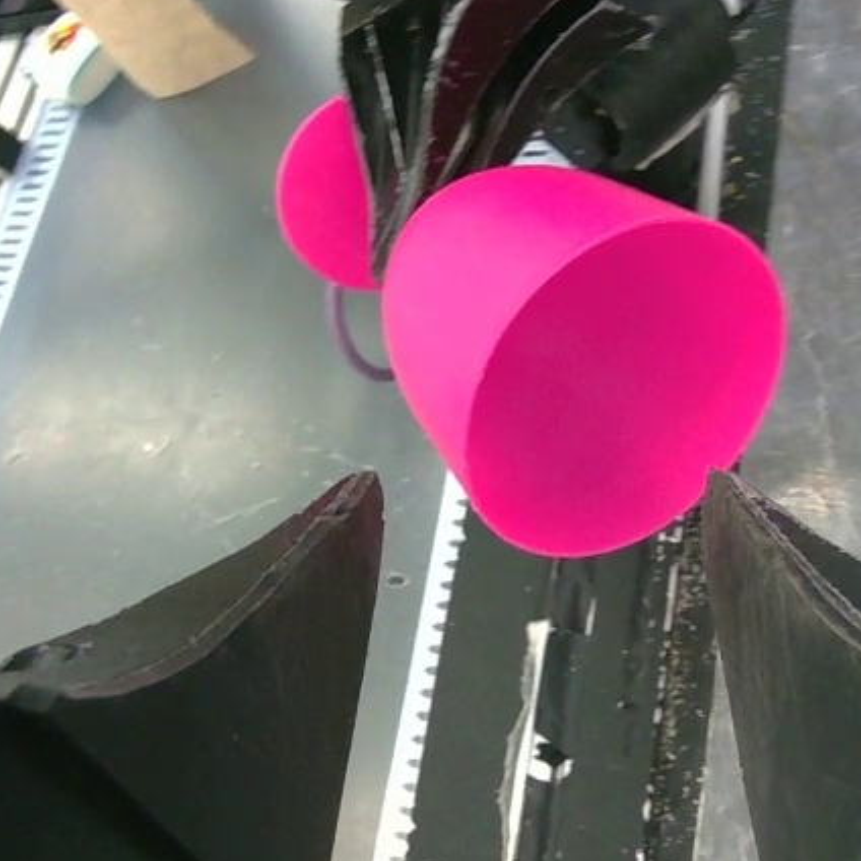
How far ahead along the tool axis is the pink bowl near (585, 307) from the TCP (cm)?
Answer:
Roughly 4.9 cm.
